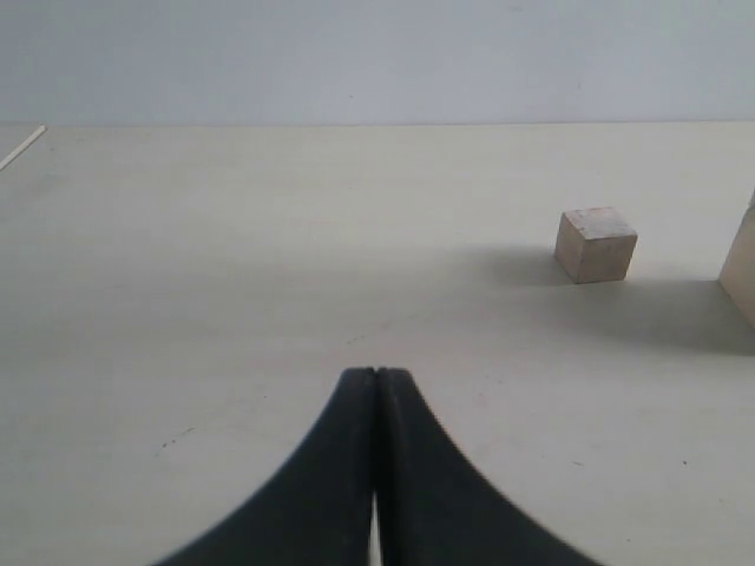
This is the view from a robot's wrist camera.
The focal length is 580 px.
Query: What's the sideways correction so the jaws line up with the large pale wood cube at <737, 274>? Tell me briefly.
Result: Looks like 251 millimeters to the right.
Query: In this image, is the tiny pale wood cube at <596, 242> less than 400 millimeters from the tips of the fingers? (yes/no)
Result: Yes
Query: Please estimate how far the large pale wood cube at <737, 274> lies ahead of the gripper tips along its pointing axis. Tell me briefly.
Result: Roughly 279 millimeters.
